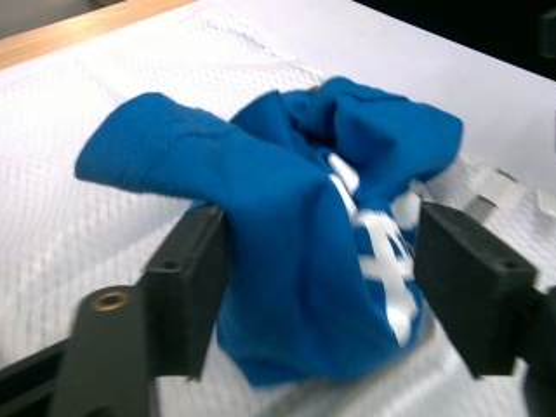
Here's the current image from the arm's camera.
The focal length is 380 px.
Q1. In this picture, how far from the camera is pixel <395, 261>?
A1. 4.8 inches

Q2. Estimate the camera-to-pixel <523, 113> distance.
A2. 11.7 inches

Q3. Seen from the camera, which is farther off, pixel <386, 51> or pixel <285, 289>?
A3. Pixel <386, 51>

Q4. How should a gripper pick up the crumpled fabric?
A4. Pinch a raised fold firmly and lift it slowly so that it doesn't slip out.

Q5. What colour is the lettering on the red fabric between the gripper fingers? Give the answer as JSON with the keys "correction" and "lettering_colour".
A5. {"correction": "the fabric is blue, not red", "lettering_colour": "white"}

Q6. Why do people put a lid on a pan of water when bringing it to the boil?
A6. The lid traps heat, so the water boils sooner.

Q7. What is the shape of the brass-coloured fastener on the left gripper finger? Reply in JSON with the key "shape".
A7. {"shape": "round"}

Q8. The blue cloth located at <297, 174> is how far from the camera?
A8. 3.9 inches

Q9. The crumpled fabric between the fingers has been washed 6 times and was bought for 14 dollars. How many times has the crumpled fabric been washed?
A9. 6 times

